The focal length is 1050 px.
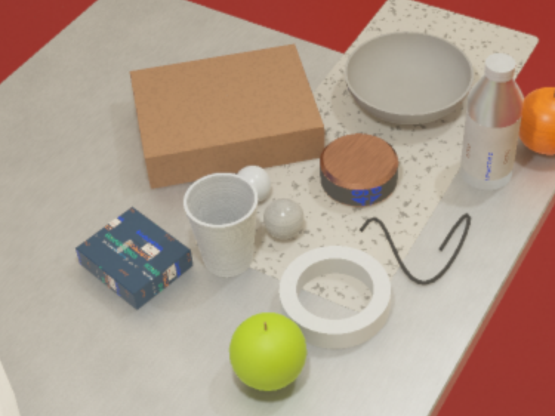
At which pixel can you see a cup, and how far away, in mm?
(221, 208), 1068 mm

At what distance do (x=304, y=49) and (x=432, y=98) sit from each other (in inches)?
7.22

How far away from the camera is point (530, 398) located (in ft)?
5.45

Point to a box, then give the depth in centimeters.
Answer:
(225, 114), 116.0 centimeters

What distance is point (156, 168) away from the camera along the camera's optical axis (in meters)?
1.13

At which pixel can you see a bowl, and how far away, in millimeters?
(409, 77), 1255 millimeters

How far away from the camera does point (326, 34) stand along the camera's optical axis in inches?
91.13

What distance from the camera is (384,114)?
116.6 centimetres

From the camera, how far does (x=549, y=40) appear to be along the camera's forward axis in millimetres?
2264

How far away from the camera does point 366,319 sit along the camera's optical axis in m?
0.99

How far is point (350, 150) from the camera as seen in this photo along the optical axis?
1.13m

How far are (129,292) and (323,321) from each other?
7.59 inches

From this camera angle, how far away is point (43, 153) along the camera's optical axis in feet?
3.95

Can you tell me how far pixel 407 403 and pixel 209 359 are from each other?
0.630ft

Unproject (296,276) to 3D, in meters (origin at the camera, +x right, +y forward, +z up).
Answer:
(0.019, 1.032, -0.067)

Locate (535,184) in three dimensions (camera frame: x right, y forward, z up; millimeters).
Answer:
(281, 1133, 26)
